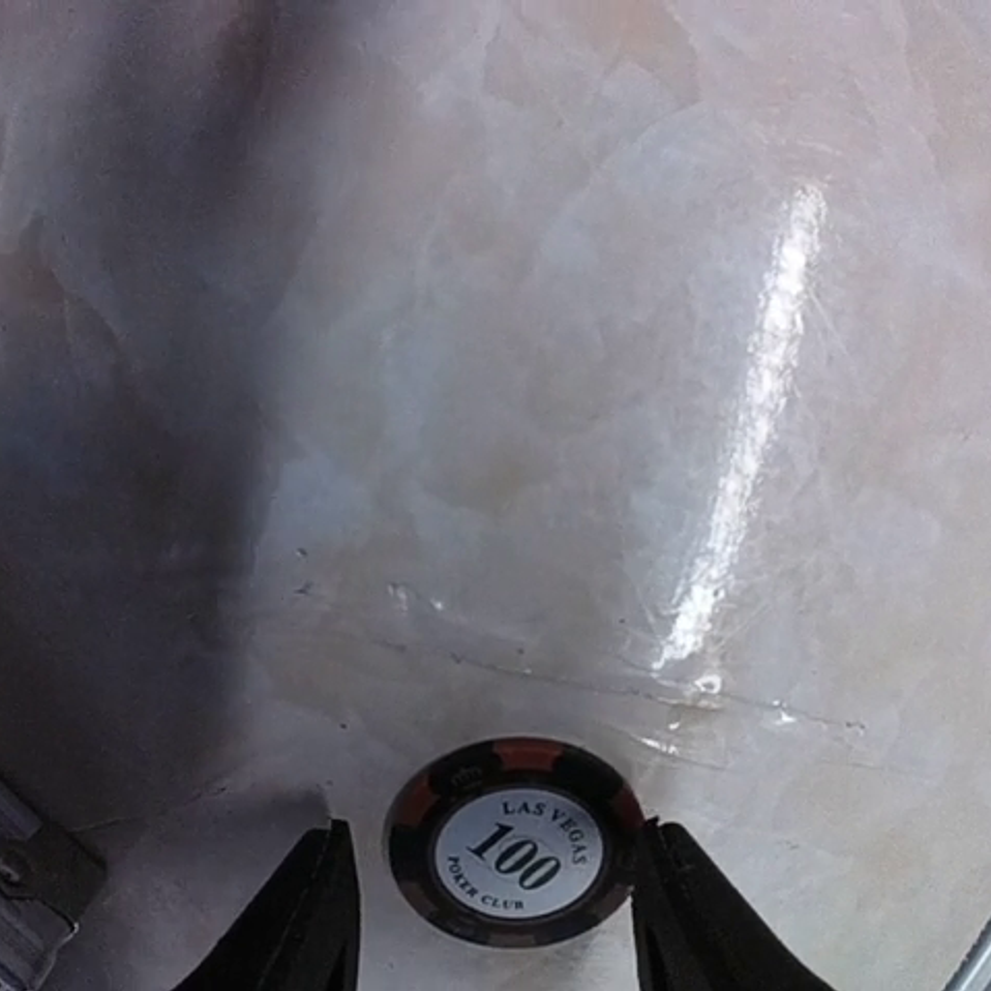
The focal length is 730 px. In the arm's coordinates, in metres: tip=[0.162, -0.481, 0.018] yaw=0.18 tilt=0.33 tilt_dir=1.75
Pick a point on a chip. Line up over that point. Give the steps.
Chip: pixel (512, 832)
Going straight down, the gripper lands at: (492, 834)
Error right in the picture ≈ 0.003 m
Error up in the picture ≈ -0.001 m
Picture right, in the arm's axes = (cos(yaw), sin(yaw)) = (cos(0.18), sin(0.18)) = (0.984, 0.179)
Picture up, in the arm's axes = (-sin(yaw), cos(yaw)) = (-0.179, 0.984)
Move = error right * picture right + error up * picture up = 0.003 * (0.984, 0.179) + (-0.001) * (-0.179, 0.984) = (0.003, 0.000) m
Target = tip + move = (0.162, -0.481) + (0.003, 0.000) = (0.165, -0.481) m
Length of the move = sqrt(0.003^2 + 0.000^2) = 0.003 m
Lined up already (within 0.02 m)? 0.003 < 0.02, so yes
